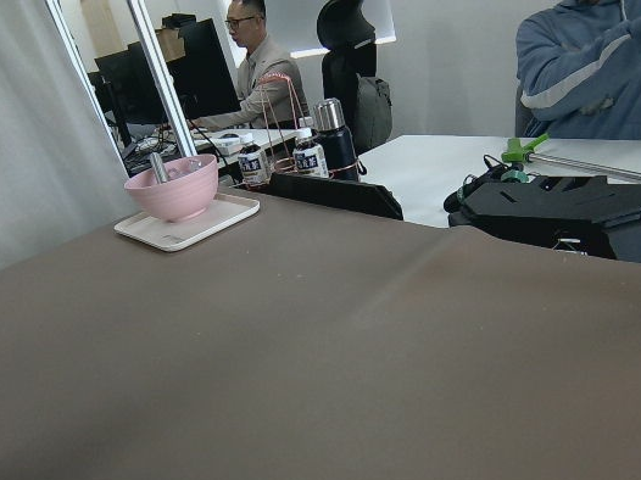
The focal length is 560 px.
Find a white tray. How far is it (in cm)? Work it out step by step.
Location: (168, 236)
Edge pixels: (132, 238), (258, 206)
Span in pixels = sqrt((258 - 132)^2 + (238 - 206)^2) = 130 px
Real span: about 26.6 cm
Depth = focal length * real span / span in pixels = 560 * 26.6 / 130 = 114.6 cm
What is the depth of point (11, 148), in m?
1.706
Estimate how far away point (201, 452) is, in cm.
52.5
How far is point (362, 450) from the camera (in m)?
0.476
